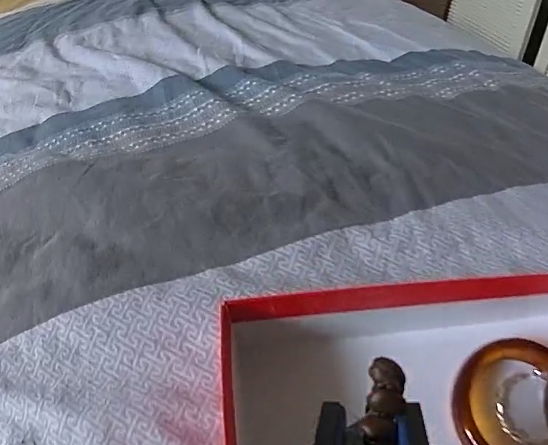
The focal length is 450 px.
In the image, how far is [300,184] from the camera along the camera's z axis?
292 mm

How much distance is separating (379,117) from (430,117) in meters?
0.05

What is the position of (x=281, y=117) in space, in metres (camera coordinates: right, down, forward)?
(0.004, -0.086, 0.361)

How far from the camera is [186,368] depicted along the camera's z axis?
0.662 feet

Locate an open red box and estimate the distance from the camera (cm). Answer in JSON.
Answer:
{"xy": [415, 292], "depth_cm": 19.1}

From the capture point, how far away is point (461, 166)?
1.022ft

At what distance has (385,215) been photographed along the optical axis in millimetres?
269

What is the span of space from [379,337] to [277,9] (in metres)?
0.63

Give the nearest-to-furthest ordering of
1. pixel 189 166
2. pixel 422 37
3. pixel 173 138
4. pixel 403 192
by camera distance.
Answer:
pixel 403 192 → pixel 189 166 → pixel 173 138 → pixel 422 37

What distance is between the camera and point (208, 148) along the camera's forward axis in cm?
33.1

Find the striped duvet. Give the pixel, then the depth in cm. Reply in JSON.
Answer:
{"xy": [160, 172], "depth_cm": 31.3}

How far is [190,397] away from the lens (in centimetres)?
19.1

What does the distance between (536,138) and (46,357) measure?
0.42 metres

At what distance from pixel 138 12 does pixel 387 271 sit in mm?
649

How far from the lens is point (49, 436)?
17.8 centimetres

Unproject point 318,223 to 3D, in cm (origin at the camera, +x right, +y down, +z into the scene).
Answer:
(2.6, 0.1, 26.4)

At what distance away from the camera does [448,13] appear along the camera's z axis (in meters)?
1.47

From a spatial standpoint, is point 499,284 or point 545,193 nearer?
point 499,284

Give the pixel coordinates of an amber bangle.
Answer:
(476, 390)

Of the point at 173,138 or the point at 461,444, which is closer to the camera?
the point at 461,444
